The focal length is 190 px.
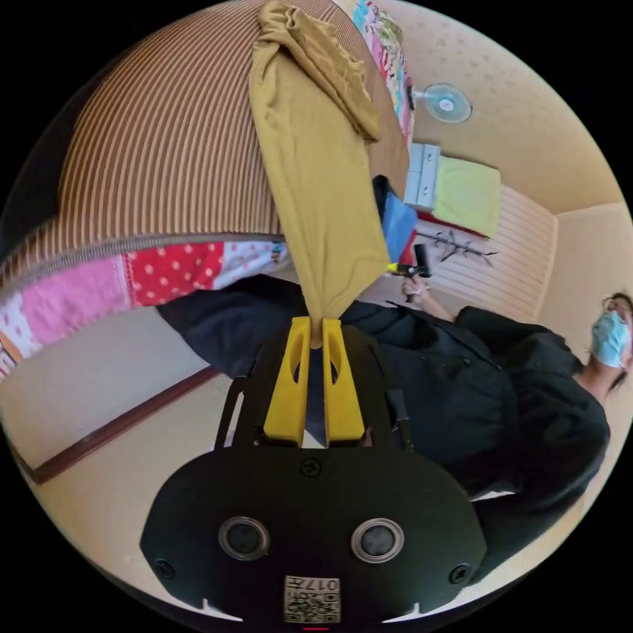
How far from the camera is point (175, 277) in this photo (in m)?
0.201

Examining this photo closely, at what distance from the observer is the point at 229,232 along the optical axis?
238mm

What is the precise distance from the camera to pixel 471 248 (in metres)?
1.845

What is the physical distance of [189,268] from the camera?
0.212 meters

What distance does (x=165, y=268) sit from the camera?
0.595ft
